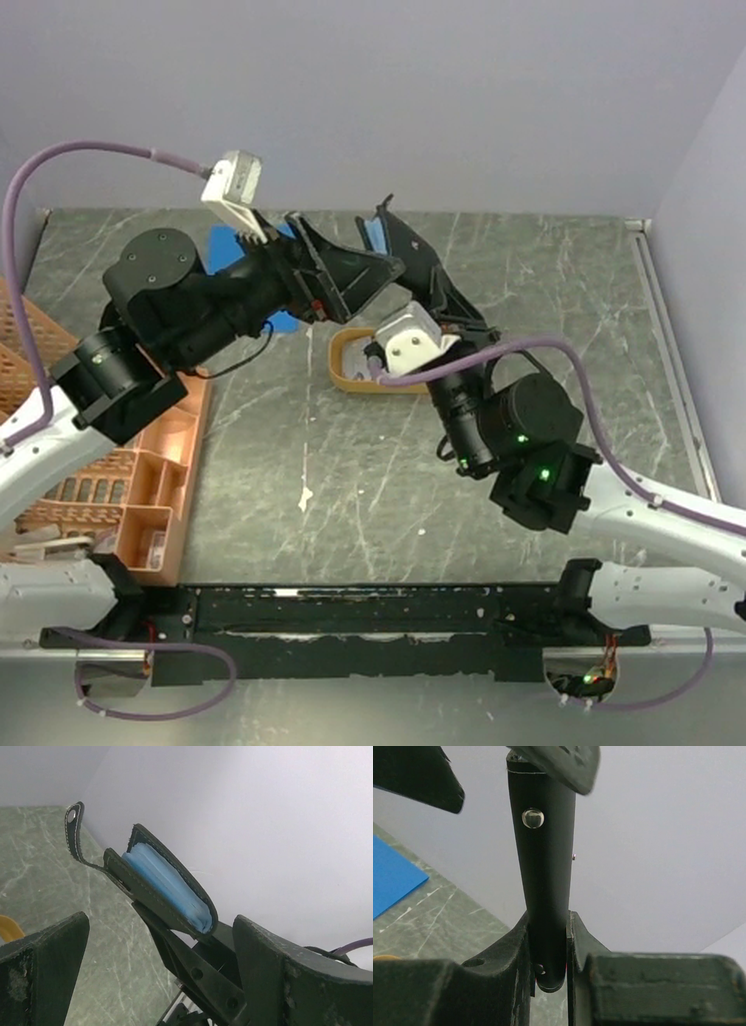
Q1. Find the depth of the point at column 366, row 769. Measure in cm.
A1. 54.1 centimeters

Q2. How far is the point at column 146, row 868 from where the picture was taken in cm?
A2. 14.3 centimeters

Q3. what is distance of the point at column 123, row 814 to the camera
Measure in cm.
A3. 81.5 centimeters

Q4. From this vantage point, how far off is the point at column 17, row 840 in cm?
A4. 62.8 centimeters

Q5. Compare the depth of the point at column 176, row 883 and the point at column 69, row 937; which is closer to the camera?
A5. the point at column 69, row 937

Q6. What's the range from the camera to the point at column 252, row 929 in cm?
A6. 11.6 centimeters

